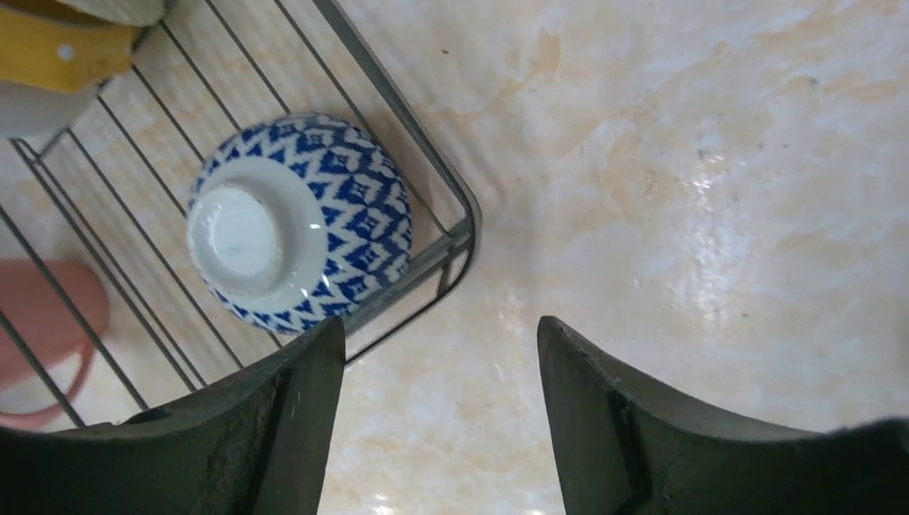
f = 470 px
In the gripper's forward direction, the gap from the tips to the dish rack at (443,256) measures 9 cm.
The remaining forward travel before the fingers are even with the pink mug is 7 cm.
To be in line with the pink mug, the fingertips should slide 24 cm to the left.
